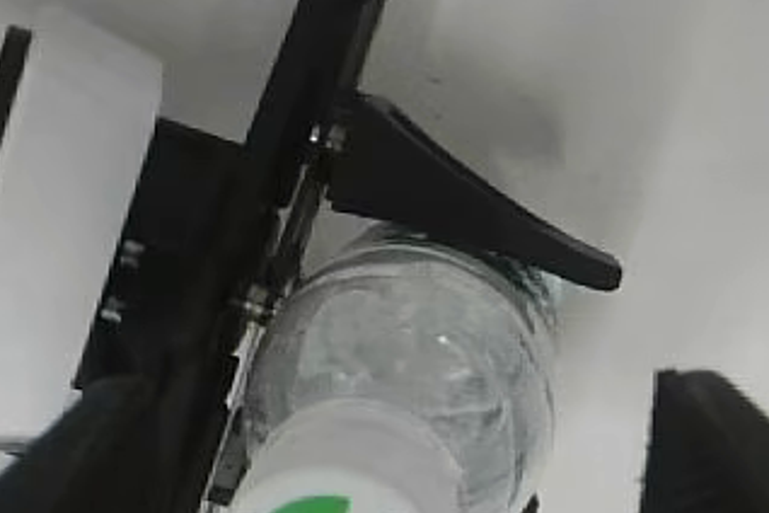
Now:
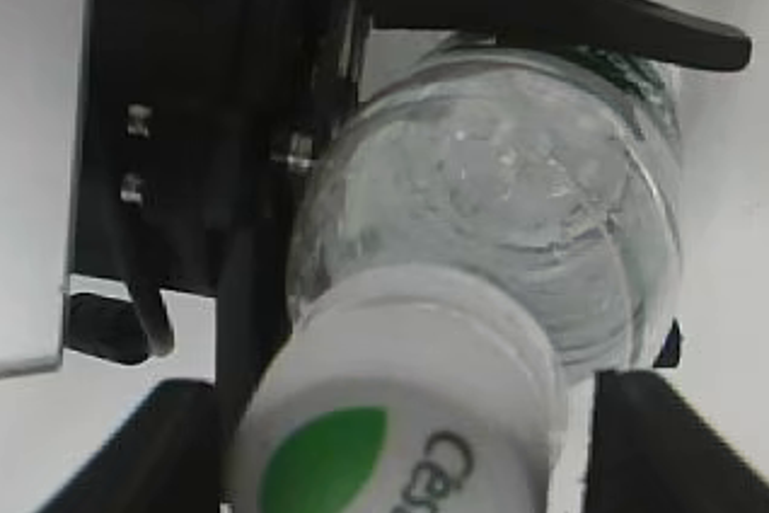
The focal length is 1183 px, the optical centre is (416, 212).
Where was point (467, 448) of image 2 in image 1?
out of view
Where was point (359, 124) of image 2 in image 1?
[316, 287]
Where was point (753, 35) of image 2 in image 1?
[623, 263]
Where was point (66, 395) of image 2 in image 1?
out of view
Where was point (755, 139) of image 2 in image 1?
[615, 348]
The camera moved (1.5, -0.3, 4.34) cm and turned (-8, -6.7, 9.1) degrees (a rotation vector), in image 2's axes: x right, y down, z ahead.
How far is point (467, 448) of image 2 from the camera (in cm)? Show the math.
In image 1: out of view, so can't triangulate
Estimated depth ≈ 10.0 cm
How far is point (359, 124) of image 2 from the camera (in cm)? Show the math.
In image 1: (316, 287)
Lens distortion: small
With the camera's turn undone = (316, 287) rotated by (8, 6.7, -9.1) degrees = (454, 126)
Disparity in x = 454 − 359 = 95 px
Pixels from centre = 454 − 416 = 38 px
Depth = (focal length × move right − pixels from centre × move ahead) / disparity = (1183 × 1.5 − 38 × 4.34) / 95 = (1774.5 − 164.92) / 95 = 1609.58 / 95 = 16.9 cm
